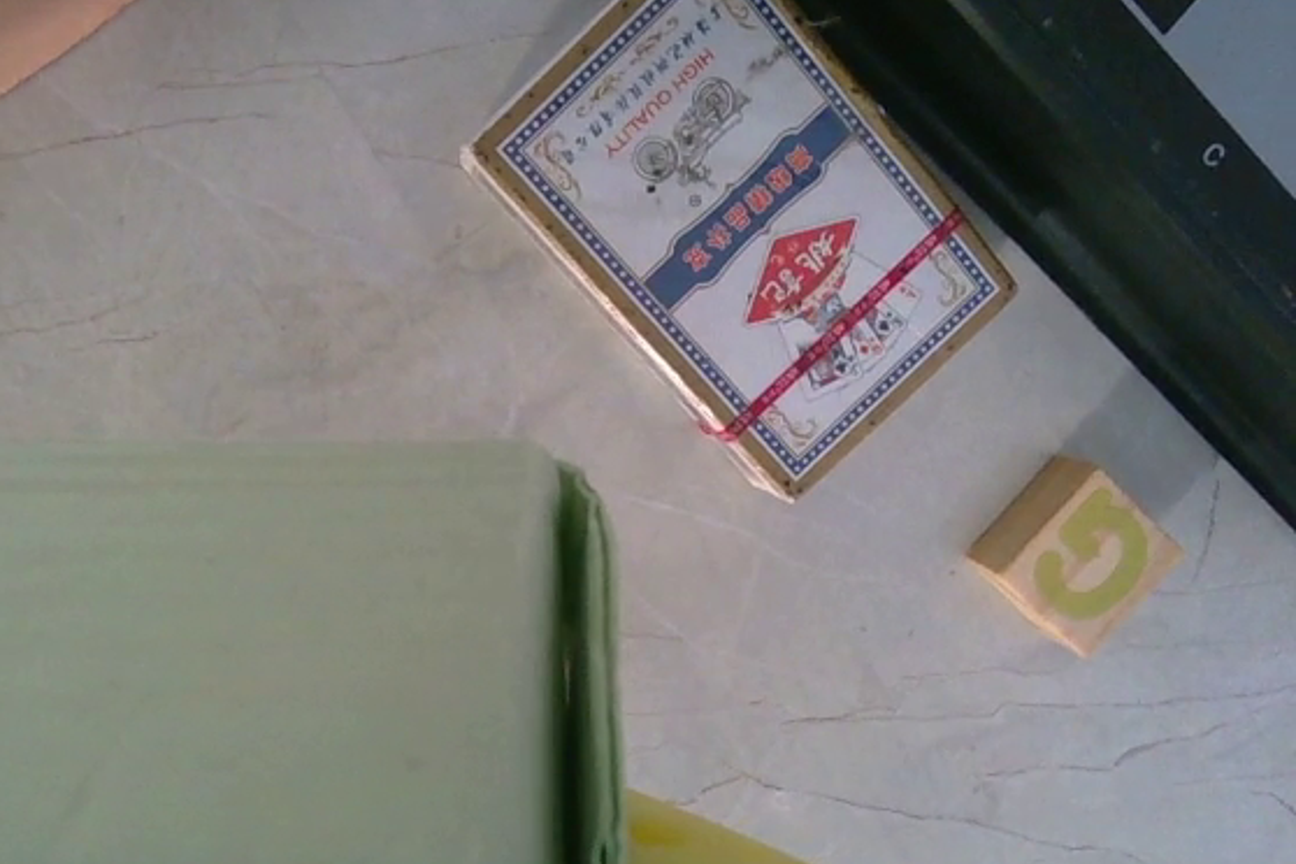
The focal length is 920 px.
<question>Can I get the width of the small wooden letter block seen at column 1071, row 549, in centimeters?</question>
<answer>3.2</answer>
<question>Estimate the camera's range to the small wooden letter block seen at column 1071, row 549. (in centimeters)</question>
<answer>18.6</answer>
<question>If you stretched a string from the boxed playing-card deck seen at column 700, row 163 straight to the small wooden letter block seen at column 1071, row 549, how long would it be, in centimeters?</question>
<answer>11.0</answer>
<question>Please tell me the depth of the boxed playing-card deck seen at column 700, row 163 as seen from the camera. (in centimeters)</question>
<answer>16.0</answer>
